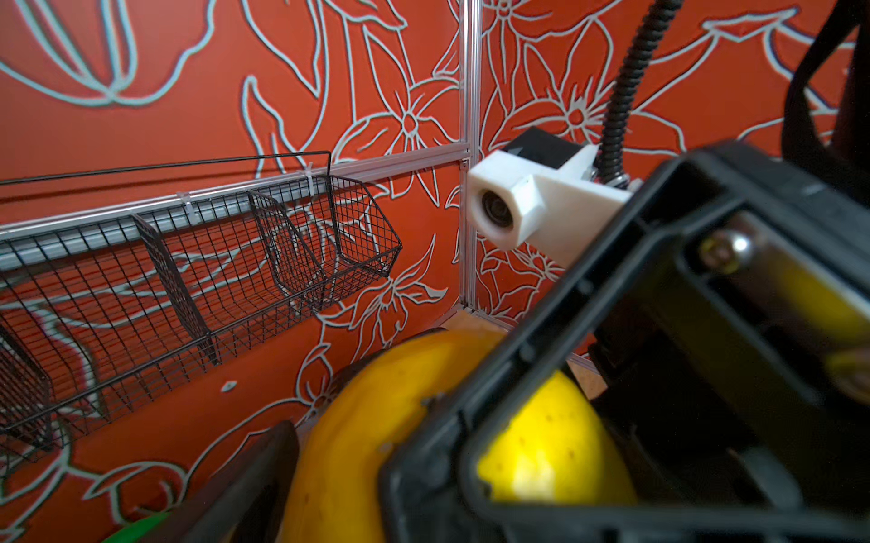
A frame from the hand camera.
What's the sideways correction so the jaws line up with the yellow lemon-like fruit near x=584, y=473? Tell me briefly.

Should be 2.6 centimeters to the right.

